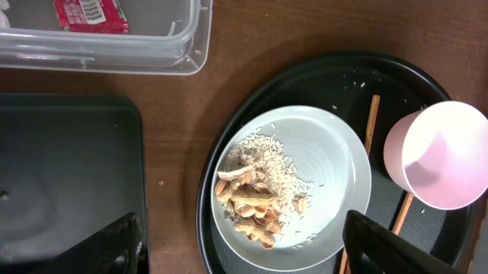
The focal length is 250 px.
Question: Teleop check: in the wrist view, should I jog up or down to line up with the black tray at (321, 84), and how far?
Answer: Up by 0.2cm

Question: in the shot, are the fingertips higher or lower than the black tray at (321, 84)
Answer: Lower

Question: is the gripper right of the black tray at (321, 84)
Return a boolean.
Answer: False

